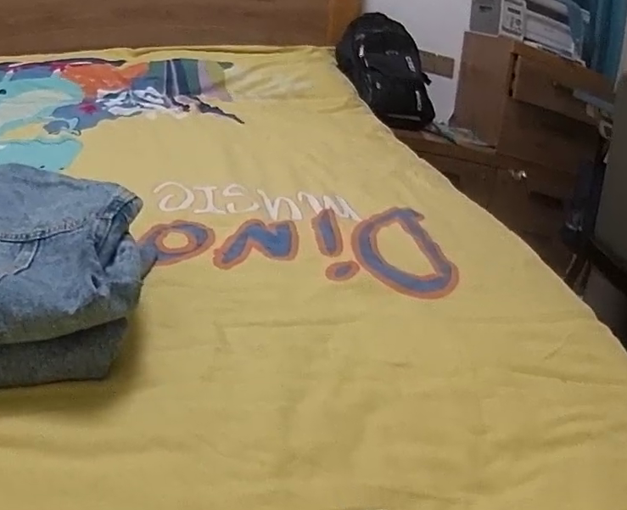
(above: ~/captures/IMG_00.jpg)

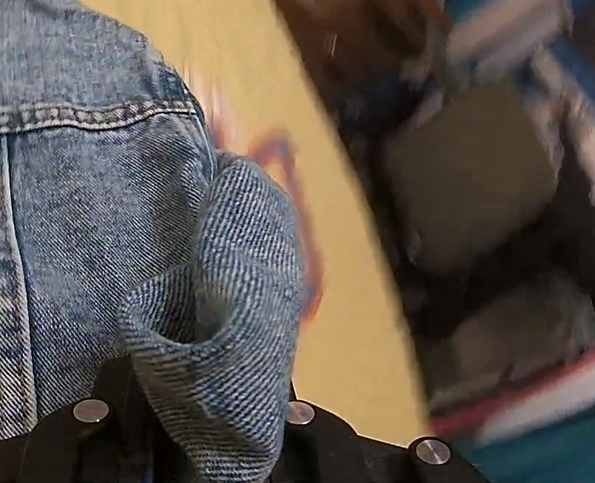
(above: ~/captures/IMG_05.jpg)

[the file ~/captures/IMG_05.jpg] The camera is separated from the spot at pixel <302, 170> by 56.1 cm.
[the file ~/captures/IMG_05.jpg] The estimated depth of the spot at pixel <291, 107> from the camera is 64.3 cm.
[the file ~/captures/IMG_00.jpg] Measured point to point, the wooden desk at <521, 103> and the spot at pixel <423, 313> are 152.7 cm apart.
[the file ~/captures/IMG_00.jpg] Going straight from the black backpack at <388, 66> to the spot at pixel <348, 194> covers 116.0 cm.
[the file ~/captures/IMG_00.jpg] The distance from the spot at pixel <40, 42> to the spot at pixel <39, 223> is 169.5 cm.
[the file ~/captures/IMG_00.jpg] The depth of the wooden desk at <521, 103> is 173.2 cm.
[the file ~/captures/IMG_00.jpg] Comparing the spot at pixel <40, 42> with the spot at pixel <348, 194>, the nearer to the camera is the spot at pixel <348, 194>.
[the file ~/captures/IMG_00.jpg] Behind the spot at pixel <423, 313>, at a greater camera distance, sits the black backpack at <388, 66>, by 127.3 cm.
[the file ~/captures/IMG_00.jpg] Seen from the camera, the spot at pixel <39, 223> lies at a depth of 42.6 cm.
